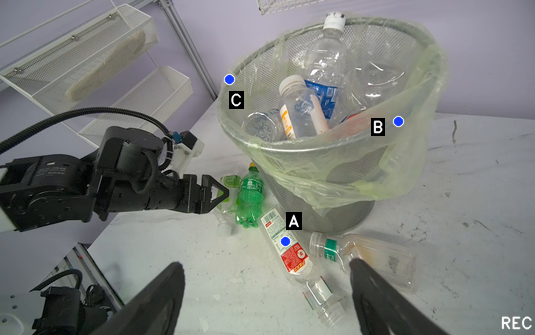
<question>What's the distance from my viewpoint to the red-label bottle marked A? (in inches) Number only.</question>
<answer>13.5</answer>
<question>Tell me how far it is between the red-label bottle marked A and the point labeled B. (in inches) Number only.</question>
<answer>10.3</answer>
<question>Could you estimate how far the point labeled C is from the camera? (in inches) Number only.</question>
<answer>11.7</answer>
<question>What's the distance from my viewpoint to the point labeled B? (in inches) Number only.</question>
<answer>6.2</answer>
